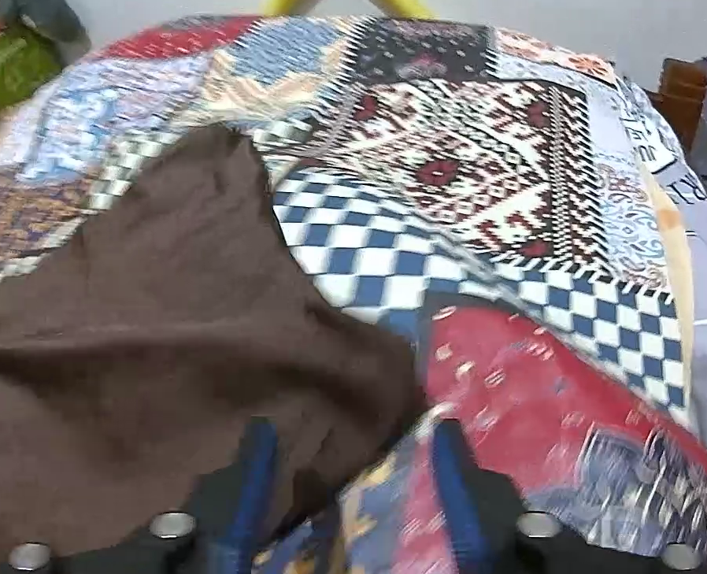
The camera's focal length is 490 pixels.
[request] whats closer to the camera the point at [190, 66] or the point at [352, 564]
Return JSON.
[reply] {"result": "point at [352, 564]"}
[request] Estimate the extra distance from the camera to the point at [607, 123] compared with the point at [424, 358]. (in inches) Return JSON.
[reply] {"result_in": 7.8}
[request] Find the difference in distance from the camera, the point at [648, 107] versus the point at [12, 438]. (in inches) Return JSON.
[reply] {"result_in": 10.9}
[request] what depth is the point at [52, 488] at
(in inches) Return JSON.
[reply] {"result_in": 5.9}
[request] How far apart are the point at [190, 66] and the point at [352, 564] in real space, point to point in inches? Return JSON.
[reply] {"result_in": 21.8}
[request] Determine the distance from the point at [12, 438] to the point at [648, 107]. (in inches) Return JSON.
[reply] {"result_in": 23.8}
